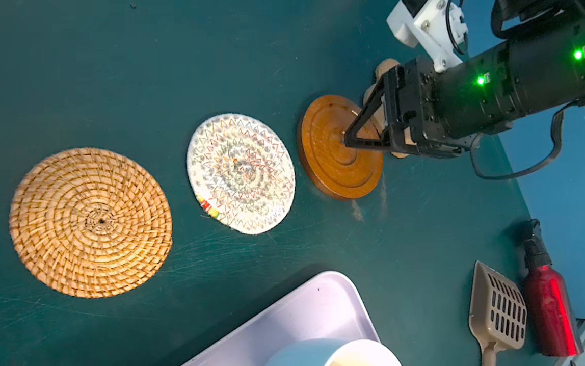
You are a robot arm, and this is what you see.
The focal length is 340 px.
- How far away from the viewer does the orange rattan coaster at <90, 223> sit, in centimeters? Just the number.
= 24.8
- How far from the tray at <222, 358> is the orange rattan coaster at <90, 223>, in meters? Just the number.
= 0.141
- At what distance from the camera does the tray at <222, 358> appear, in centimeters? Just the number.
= 26.1
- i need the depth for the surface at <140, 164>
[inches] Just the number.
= 11.1
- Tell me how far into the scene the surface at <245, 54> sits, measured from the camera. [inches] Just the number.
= 14.4
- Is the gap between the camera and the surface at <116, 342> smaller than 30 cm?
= yes
